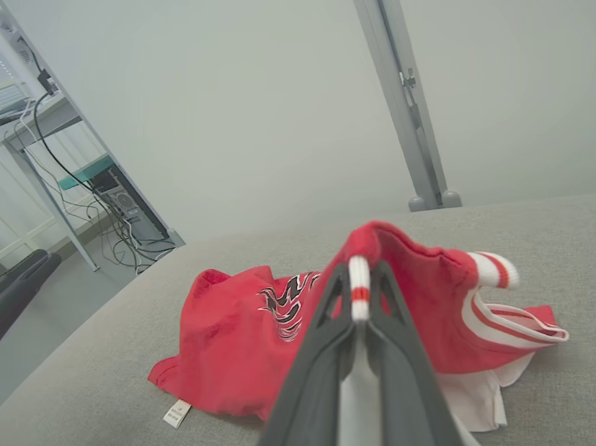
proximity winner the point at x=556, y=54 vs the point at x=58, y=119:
the point at x=556, y=54
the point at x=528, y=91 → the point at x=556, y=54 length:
6.8 cm
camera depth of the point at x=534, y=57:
50.1 cm
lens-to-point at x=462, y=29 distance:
53.6 cm
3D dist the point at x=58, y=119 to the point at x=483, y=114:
132.8 cm
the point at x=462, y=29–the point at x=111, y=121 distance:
105.3 cm
